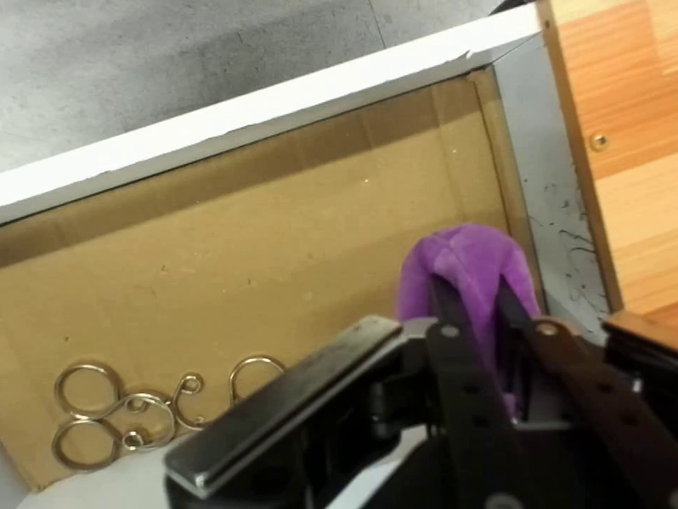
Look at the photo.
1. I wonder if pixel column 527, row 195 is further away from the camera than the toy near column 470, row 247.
Yes.
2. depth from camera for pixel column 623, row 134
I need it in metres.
0.204 metres.
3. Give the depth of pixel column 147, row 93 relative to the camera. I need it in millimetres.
784 millimetres.
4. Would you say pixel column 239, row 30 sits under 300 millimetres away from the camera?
No.
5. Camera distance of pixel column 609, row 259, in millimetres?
214 millimetres.
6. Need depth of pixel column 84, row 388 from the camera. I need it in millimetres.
315 millimetres.
